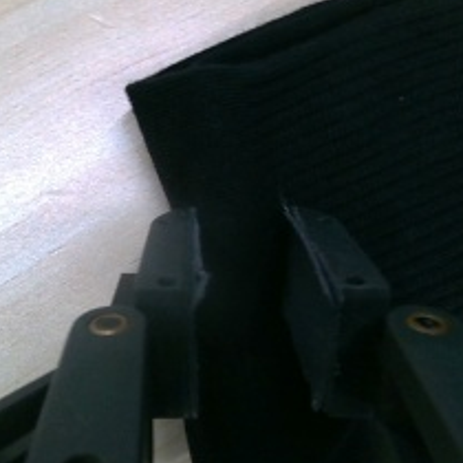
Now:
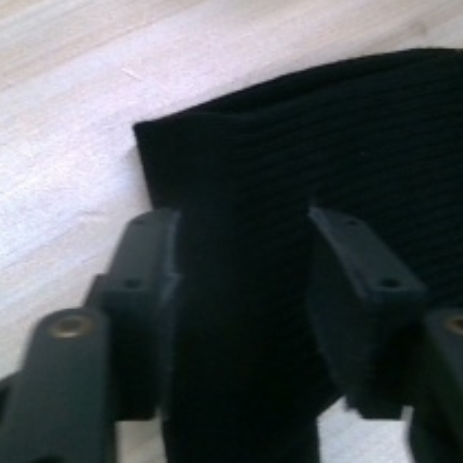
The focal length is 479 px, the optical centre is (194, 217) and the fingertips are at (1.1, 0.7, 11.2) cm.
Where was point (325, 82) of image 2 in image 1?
[349, 14]
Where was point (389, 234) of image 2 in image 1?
[437, 195]
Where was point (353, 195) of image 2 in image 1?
[393, 150]
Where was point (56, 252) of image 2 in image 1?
[16, 242]
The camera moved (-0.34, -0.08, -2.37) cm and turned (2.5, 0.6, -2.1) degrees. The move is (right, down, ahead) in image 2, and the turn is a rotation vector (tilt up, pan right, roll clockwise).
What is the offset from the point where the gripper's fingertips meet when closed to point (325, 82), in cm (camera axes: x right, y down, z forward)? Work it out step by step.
Same point in image 1: (349, 14)
Lens distortion: small
With the camera's turn undone = (349, 14) rotated by (-2.5, -0.6, 2.1) degrees = (348, 44)
Disparity in y = 44 - 82 = -38 px
Pixels from centre = 44 - 217 = -173 px
Depth = (focal length * move down - pixels from centre * move ahead) / disparity = (479 * (-0.08) - (-173) * (-2.37)) / (-38) = (-38.32 - 410.01) / (-38) = -448.33 / (-38) = 11.8 cm
Right of the camera = (x - centre x) * depth / focal length = (325 - 194) * 11.8 / 479 = 3.2 cm
Down from the camera = (y - centre y) * depth / focal length = (82 - 217) * 11.8 / 479 = -3.3 cm
From the fingertips = (right, down, depth) - fingertips = (3.2, -3.3, 11.8) - (1.1, 0.7, 11.2) = (2.1, -4.0, 0.6) cm
Would the fingertips close on that exact spot? no
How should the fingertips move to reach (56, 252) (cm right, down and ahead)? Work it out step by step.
Same point in image 1: (16, 242)
Lens distortion: small
With the camera's turn undone = (16, 242) rotated by (-2.5, -0.6, 2.1) degrees = (9, 256)
Disparity in x = 9 - 56 = -47 px
Pixels from centre = 9 - 194 = -185 px
Depth = (focal length * move right - pixels from centre * move ahead) / disparity = (479 * (-0.34) - (-185) * (-2.37)) / (-47) = (-162.86 - 438.45) / (-47) = -601.31 / (-47) = 12.8 cm
Right of the camera = (x - centre x) * depth / focal length = (56 - 194) * 12.8 / 479 = -3.7 cm
Down from the camera = (y - centre y) * depth / focal length = (252 - 217) * 12.8 / 479 = 0.9 cm
From the fingertips = (right, down, depth) - fingertips = (-3.7, 0.9, 12.8) - (1.1, 0.7, 11.2) = (-4.8, 0.2, 1.6) cm
Would the fingertips close on that exact spot? maybe
